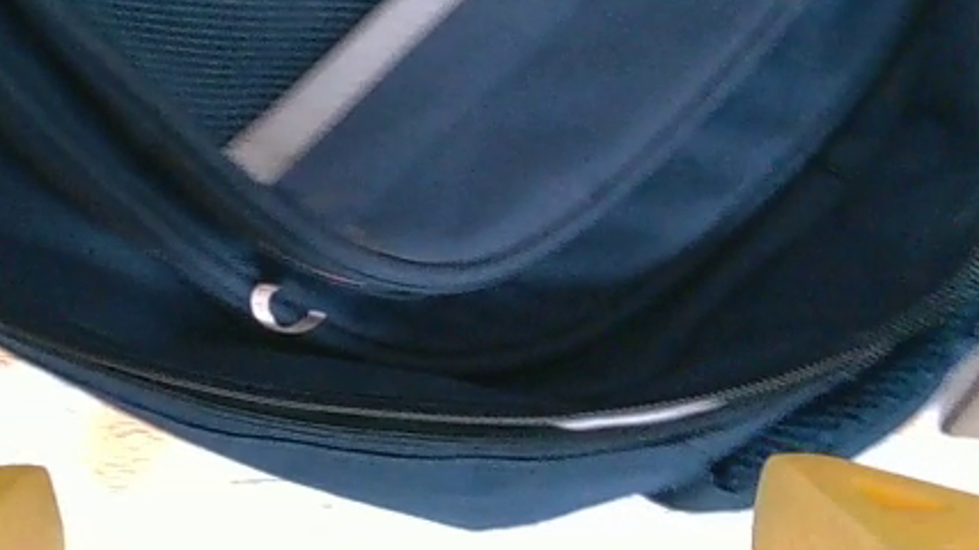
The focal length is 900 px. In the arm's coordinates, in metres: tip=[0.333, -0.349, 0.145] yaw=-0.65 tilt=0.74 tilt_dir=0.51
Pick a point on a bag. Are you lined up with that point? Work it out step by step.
Bag: at (436, 58)
Spot straight below the gripper: (258, 443)
Error right in the image ≈ 0.033 m
Error up in the image ≈ 0.075 m
Image right, in the arm's axes = (cos(yaw), sin(yaw)) = (cos(-0.65), sin(-0.65)) = (0.796, -0.605)
Image up, in the arm's axes = (-sin(yaw), cos(yaw)) = (0.605, 0.796)
Move = error right × image right + error up × image up = 0.033 × (0.796, -0.605) + 0.075 × (0.605, 0.796) = (0.072, 0.040) m
Goal = tip + move = (0.333, -0.349) + (0.072, 0.040) = (0.405, -0.309) m
Length of the move = √(0.072² + 0.040²) = 0.082 m
Lined up (within 0.02 m)? 0.082 ≥ 0.02, so no
